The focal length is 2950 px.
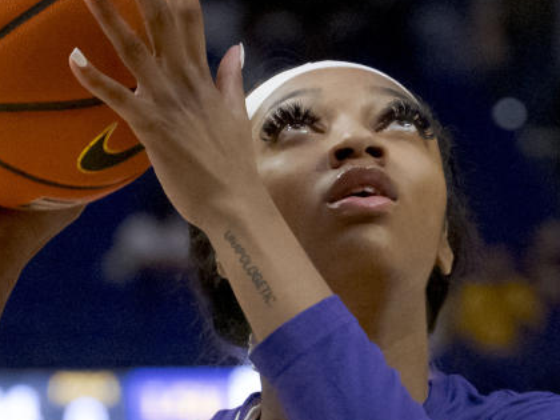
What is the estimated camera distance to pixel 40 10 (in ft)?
11.5

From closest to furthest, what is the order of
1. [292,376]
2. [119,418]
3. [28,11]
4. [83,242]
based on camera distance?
[292,376]
[28,11]
[119,418]
[83,242]

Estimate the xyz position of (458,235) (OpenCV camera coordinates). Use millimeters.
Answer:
(279, 40, 4616)

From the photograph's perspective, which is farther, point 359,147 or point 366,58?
point 366,58

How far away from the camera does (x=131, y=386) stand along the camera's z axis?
15063 millimetres

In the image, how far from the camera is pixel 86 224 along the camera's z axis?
18041 mm

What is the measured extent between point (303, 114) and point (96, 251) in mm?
14037

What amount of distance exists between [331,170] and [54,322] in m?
13.3

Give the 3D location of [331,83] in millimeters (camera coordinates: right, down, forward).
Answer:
(69, -170, 3972)

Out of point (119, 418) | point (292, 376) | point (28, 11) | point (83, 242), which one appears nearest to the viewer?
point (292, 376)

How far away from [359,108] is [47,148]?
485 mm

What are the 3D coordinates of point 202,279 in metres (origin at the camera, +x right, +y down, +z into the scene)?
(-0.12, 0.11, 4.59)

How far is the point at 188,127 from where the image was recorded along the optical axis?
306 centimetres

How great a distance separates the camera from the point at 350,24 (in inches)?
776

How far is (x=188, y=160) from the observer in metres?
3.05

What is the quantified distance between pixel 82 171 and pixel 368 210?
14.5 inches

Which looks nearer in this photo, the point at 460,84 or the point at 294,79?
the point at 294,79

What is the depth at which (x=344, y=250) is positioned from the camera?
142 inches

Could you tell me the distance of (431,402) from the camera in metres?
3.83

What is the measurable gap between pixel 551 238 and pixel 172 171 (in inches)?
597

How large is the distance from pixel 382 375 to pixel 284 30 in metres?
16.4

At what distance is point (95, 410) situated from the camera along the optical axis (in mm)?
15010

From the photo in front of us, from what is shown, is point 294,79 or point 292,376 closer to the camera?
point 292,376
